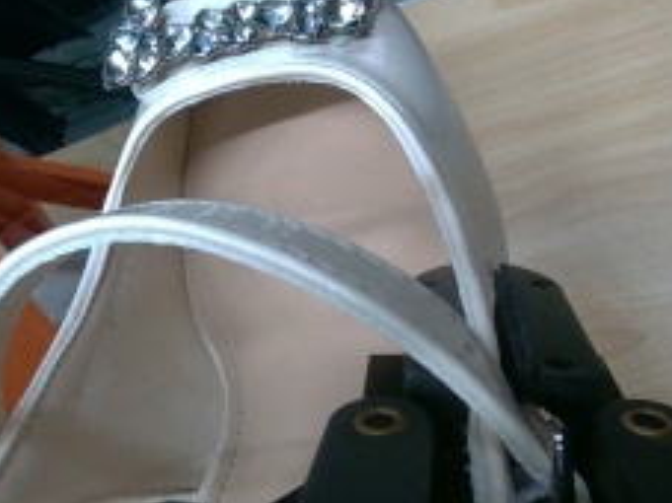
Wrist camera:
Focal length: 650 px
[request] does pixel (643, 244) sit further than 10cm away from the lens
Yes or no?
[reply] Yes.
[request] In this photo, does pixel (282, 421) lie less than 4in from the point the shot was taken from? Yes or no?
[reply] No.
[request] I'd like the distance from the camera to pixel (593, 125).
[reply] Roughly 25.3cm.
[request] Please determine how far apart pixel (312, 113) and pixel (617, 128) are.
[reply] Roughly 14.4cm.
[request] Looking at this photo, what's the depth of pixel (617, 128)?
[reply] Roughly 24.7cm.
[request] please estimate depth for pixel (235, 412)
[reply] Roughly 16.9cm.
